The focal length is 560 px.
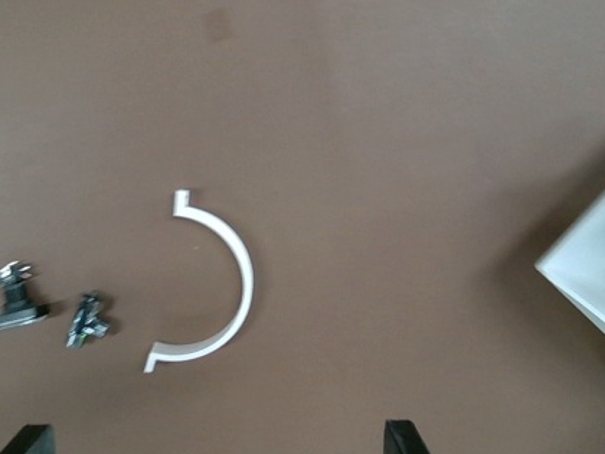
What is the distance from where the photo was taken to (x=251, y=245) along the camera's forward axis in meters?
0.58

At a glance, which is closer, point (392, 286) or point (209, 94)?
point (209, 94)

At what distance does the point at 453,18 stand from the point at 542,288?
0.29m

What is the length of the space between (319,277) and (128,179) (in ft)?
0.73

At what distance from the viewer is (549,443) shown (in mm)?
635

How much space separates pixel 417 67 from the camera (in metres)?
0.56

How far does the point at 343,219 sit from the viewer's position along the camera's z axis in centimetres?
58.1

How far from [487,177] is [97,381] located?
0.47 meters

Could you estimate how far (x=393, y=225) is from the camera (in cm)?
58.5

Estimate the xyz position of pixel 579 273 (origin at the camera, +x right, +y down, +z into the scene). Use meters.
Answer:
(0.281, 0.047, 0.590)

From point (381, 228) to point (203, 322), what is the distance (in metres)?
0.21

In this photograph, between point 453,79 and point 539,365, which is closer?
point 453,79

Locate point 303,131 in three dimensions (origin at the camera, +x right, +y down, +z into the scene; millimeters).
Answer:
(0, -96, 564)

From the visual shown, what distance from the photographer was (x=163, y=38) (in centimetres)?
54.0

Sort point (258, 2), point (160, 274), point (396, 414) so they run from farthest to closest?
1. point (396, 414)
2. point (160, 274)
3. point (258, 2)

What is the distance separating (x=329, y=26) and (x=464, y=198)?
8.67 inches

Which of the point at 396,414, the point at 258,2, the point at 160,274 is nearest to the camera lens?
the point at 258,2

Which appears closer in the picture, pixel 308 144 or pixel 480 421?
pixel 308 144

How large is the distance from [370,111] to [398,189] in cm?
8.4

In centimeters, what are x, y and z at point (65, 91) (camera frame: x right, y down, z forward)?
(-23.8, -13.6, 54.2)

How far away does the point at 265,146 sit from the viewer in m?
0.56

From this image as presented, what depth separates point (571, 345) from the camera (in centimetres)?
61.8

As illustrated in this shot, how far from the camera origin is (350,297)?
1.951ft
